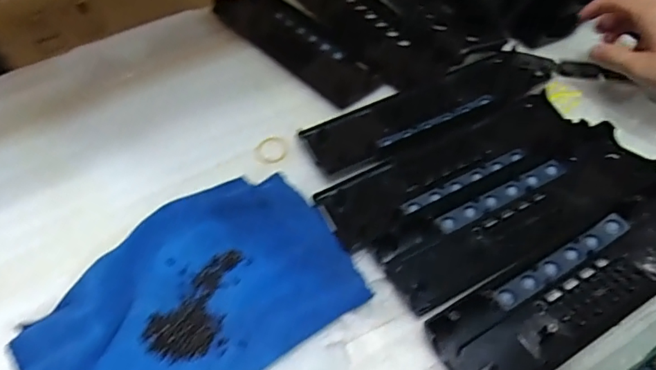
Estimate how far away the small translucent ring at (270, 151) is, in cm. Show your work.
Edge pixels: (254, 150), (287, 150)
Actual size ≈ 3.1 cm
Size in the image = 287 − 254 = 33 px
Focal length ≈ 520 px
Depth = focal length × actual size ÷ size in the image = 520 × 3.1 ÷ 33 = 48.8 cm
